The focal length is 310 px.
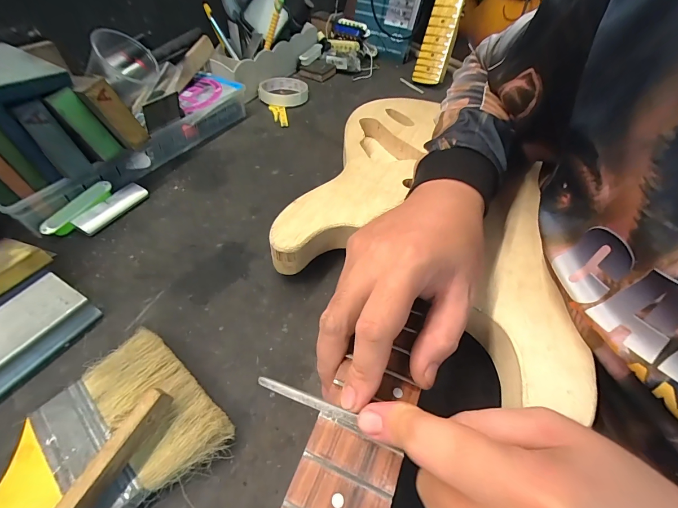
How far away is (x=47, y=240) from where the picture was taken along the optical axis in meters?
0.332

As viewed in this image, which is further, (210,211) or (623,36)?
(210,211)

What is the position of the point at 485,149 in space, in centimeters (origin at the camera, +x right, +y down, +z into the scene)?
(12.5, -8.9, 26.9)

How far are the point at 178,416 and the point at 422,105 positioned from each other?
508 millimetres

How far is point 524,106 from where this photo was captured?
0.277 meters

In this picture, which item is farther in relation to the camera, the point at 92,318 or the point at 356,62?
the point at 356,62

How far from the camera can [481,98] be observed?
1.076ft

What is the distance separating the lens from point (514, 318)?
24.2cm

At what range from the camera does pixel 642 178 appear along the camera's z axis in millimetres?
183

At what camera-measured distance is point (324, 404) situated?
184mm

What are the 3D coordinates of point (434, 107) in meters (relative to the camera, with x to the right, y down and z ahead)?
(0.147, -0.225, 0.483)

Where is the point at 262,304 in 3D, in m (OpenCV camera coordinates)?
(-0.072, 0.048, 0.297)

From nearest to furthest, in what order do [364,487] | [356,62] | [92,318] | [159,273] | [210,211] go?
[364,487]
[92,318]
[159,273]
[210,211]
[356,62]

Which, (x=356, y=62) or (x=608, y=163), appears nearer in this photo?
(x=608, y=163)

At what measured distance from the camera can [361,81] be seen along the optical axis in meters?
0.640

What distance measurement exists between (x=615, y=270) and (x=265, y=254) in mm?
291

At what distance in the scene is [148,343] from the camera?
0.803 feet

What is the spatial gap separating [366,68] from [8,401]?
0.724m

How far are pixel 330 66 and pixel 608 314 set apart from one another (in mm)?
636

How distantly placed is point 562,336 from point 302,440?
20.8cm

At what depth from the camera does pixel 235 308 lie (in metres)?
0.292

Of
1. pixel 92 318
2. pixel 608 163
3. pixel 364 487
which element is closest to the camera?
pixel 364 487

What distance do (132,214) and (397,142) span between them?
342 mm
